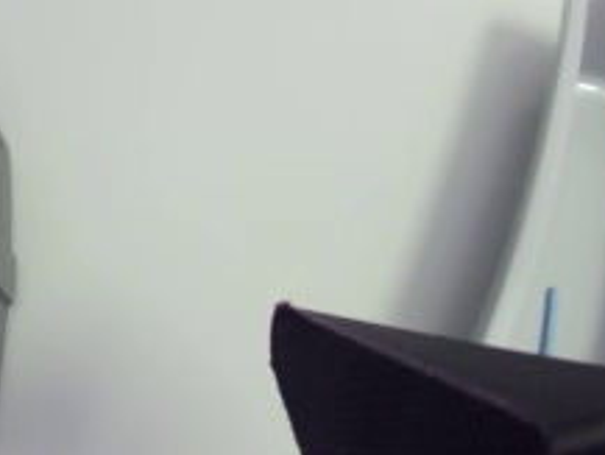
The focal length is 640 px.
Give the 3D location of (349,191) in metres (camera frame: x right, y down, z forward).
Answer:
(0.020, -0.015, 0.270)

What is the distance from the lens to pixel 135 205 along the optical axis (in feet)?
0.853

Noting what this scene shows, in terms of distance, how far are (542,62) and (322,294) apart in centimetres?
17.5

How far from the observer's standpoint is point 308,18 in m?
0.317

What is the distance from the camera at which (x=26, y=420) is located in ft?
0.701

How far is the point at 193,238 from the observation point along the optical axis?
10.03 inches

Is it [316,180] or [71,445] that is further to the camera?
[316,180]

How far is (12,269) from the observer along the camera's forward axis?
0.230 m

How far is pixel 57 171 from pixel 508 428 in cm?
24.7

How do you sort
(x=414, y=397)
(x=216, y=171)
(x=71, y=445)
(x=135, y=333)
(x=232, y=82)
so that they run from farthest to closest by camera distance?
(x=232, y=82), (x=216, y=171), (x=135, y=333), (x=71, y=445), (x=414, y=397)

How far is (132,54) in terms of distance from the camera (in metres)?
0.299

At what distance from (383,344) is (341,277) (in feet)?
0.549

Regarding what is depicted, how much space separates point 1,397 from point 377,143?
0.624 feet

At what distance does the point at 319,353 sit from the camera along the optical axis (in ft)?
0.320

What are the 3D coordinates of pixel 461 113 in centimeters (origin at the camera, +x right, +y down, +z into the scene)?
(7.7, -5.2, 29.3)

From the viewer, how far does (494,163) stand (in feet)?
0.922

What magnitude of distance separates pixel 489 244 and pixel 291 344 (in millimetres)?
175

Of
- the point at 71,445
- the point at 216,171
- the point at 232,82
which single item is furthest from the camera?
the point at 232,82

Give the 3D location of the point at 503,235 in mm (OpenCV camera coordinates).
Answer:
(87, 5, 264)

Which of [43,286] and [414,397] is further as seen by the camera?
[43,286]

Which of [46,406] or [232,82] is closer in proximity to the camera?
[46,406]

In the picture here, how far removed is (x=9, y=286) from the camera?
0.225 metres

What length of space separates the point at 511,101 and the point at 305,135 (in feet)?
0.350
